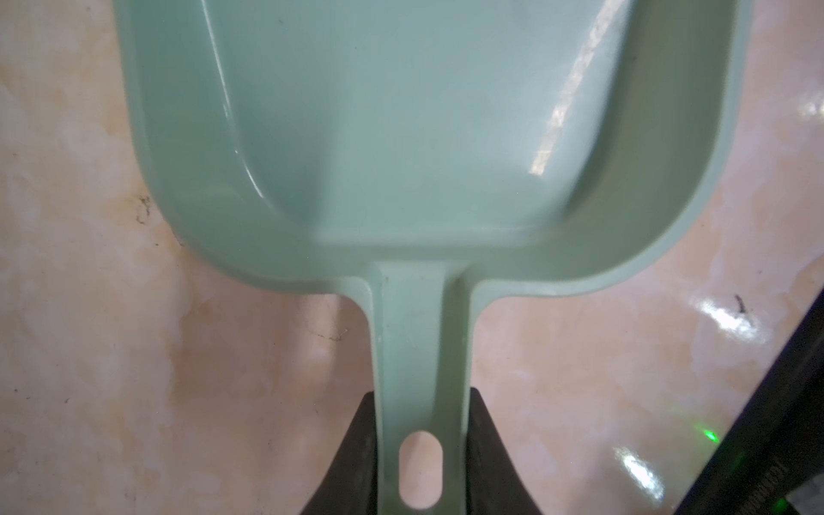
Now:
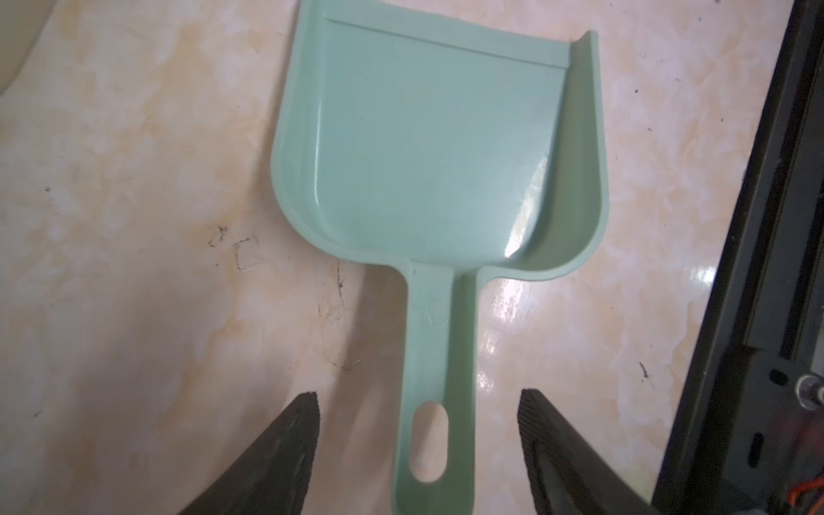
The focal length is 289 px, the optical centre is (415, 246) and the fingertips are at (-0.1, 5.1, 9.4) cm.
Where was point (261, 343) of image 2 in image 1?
[235, 322]
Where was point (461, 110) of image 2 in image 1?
out of view
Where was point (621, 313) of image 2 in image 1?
[717, 231]
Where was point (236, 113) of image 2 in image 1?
[90, 21]
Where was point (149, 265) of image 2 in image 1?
[87, 255]
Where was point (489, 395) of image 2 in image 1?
[509, 353]
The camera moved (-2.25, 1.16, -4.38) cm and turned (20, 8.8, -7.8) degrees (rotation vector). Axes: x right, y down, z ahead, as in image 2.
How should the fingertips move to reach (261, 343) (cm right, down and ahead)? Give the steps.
In image 1: (235, 322)
Lens distortion: small
Without the rotation = (235, 322) rotated by (-20, -8.8, 7.8) degrees = (106, 427)
Parallax in x = 106 - 261 = -155 px
Pixels from centre = 106 - 415 = -309 px
Depth = (focal length × move right - pixels from centre × move ahead) / parallax = (289 × (-2.25) - (-309) × (-4.38)) / (-155) = (-650.25 - 1353.42) / (-155) = -2003.67 / (-155) = 12.9 cm
Right of the camera ≈ -6.9 cm
Down from the camera ≈ 4.1 cm
From the fingertips = (right, down, depth) - fingertips = (-6.9, 4.1, 12.9) - (-0.1, 5.1, 9.4) = (-6.8, -1.0, 3.5) cm
Between the fingers? no
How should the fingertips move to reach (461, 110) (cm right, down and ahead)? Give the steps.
In image 1: out of view, so can't triangulate
Depth by eye ≈ 14.8 cm
Right of the camera ≈ 2.4 cm
Down from the camera ≈ -6.5 cm
From the fingertips = (right, down, depth) - fingertips = (2.4, -6.5, 14.8) - (-0.1, 5.1, 9.4) = (2.5, -11.6, 5.4) cm
Between the fingers? no
